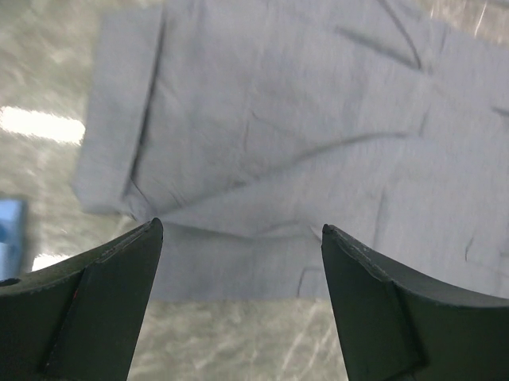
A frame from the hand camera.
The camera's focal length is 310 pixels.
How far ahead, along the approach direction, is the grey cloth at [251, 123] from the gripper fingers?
15.0 centimetres
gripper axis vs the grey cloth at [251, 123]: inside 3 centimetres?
No
